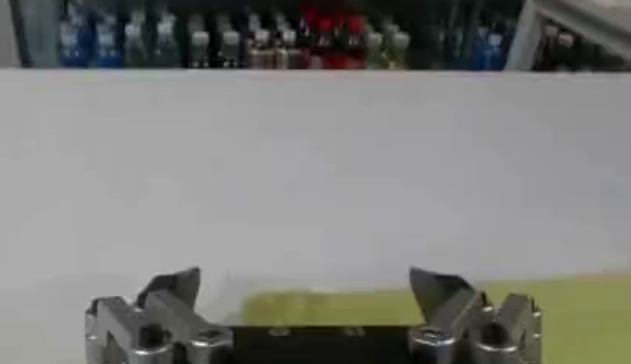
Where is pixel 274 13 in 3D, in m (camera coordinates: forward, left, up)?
(1.339, 0.109, 0.443)

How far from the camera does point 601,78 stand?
0.591 m

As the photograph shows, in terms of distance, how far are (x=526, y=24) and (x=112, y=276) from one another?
1136 millimetres

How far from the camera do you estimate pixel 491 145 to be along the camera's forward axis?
0.436 meters

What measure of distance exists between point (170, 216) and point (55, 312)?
0.293 feet

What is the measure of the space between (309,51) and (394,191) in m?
0.938

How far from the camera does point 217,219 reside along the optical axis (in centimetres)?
31.7

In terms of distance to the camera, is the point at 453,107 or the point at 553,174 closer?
the point at 553,174

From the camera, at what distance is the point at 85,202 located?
1.039 feet

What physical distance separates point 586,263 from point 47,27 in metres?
1.178

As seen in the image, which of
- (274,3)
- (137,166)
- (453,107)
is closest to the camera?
(137,166)

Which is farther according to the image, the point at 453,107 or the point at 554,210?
the point at 453,107

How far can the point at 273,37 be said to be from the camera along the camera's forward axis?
4.045ft

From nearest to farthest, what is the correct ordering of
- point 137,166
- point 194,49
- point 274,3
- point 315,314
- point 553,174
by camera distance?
point 315,314, point 137,166, point 553,174, point 194,49, point 274,3

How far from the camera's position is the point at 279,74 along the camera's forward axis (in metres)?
0.507

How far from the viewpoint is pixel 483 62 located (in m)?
1.363

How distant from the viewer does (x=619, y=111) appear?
52.2 cm

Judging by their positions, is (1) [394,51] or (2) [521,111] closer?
(2) [521,111]

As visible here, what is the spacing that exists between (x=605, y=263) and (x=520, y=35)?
0.987 m

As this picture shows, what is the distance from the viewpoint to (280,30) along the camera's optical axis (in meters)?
1.251

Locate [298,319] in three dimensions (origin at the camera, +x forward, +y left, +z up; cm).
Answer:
(26.0, 0.9, -6.7)

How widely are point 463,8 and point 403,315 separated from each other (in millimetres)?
1060

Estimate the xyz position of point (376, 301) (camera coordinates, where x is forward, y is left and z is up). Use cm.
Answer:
(27.7, -3.1, -6.2)
